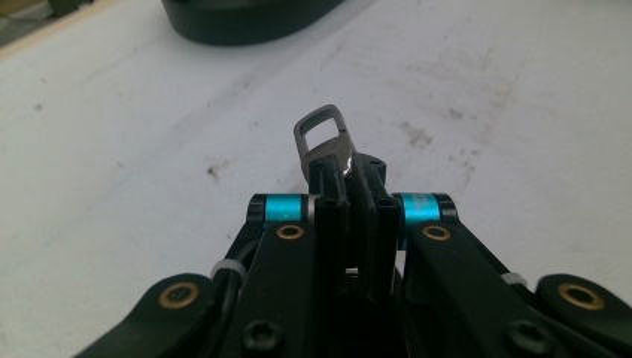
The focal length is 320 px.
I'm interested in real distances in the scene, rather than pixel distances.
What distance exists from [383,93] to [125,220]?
167 millimetres

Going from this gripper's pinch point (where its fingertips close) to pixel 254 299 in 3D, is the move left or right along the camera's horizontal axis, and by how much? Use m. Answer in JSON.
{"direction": "left", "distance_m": 0.020}

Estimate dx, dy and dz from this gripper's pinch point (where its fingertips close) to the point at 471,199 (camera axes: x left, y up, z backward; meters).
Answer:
(-0.066, -0.002, -0.044)

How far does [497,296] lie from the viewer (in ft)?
0.18

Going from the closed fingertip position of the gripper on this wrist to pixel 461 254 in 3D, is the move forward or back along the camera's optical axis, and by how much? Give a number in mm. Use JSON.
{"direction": "back", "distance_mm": 47}

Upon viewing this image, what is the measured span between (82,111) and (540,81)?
1.006ft

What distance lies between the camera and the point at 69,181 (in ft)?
0.61

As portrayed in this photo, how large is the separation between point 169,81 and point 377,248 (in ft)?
0.71

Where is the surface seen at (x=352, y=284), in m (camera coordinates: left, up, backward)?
(-0.010, -0.028, -0.087)

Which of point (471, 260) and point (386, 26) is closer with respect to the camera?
point (471, 260)

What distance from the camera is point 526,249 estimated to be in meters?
0.14

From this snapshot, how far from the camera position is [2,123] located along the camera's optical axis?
0.727 feet

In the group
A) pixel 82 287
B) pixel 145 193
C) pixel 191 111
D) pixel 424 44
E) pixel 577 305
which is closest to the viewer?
pixel 577 305

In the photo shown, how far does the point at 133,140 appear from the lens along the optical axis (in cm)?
20.0

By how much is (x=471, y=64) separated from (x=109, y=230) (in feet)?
0.80

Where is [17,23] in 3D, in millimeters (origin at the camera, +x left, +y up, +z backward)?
(1496, 780, -1614)

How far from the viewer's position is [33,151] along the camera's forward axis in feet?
0.66

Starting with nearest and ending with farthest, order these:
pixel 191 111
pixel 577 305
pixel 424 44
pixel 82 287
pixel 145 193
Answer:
pixel 577 305 < pixel 82 287 < pixel 145 193 < pixel 191 111 < pixel 424 44

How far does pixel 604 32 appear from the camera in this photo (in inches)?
9.15

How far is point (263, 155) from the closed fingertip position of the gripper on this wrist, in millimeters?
84

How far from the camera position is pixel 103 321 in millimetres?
136

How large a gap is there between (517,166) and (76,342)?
0.718ft

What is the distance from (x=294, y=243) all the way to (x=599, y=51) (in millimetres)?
268

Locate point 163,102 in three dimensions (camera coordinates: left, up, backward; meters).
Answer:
(0.105, 0.053, -0.222)

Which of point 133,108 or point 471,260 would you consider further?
point 133,108

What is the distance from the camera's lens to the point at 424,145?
180mm

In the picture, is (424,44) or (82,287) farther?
(424,44)
